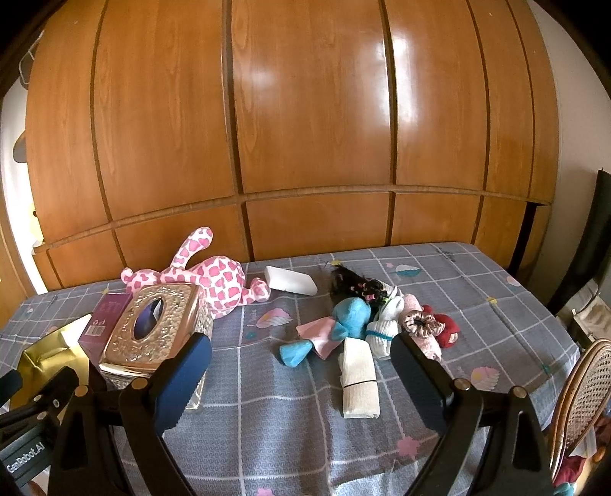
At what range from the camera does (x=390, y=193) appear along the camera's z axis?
57.4 centimetres

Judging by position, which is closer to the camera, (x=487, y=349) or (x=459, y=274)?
(x=487, y=349)

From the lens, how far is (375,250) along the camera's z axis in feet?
1.98

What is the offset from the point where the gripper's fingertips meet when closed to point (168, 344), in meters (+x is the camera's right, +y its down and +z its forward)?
(-0.147, 0.050, 0.092)

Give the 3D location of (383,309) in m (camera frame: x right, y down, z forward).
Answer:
(0.124, 0.064, 0.331)

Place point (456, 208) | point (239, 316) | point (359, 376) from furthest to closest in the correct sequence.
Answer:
point (456, 208) → point (239, 316) → point (359, 376)

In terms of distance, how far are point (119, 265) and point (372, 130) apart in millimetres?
791

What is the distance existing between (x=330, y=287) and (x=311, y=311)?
0.258ft

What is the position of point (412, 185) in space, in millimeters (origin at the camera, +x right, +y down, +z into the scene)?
(312, -224, 570)

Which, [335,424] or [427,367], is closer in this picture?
[427,367]

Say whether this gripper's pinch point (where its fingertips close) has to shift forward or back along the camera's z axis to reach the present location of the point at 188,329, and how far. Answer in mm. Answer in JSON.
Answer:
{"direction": "forward", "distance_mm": 123}

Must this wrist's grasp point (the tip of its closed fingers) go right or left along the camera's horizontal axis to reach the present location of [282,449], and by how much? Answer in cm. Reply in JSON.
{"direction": "left", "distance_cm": 2.2}

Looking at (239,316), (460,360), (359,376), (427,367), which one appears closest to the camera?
(427,367)

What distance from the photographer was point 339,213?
0.58m

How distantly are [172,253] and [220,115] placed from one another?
0.37 m

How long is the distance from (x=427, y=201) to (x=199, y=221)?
633 mm

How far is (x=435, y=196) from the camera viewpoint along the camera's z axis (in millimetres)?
592

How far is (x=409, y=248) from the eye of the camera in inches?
23.92

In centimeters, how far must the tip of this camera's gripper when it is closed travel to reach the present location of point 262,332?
26.6

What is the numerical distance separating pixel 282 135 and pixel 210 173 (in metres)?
0.19

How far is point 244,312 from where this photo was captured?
0.42 m

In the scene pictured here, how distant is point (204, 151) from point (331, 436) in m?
0.57

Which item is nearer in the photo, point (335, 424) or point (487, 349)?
point (335, 424)

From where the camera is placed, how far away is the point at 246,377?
29.8cm

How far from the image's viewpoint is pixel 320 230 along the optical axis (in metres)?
0.60

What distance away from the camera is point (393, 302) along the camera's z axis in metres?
0.33

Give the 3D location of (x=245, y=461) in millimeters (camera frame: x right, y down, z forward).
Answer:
(-61, 218, 190)
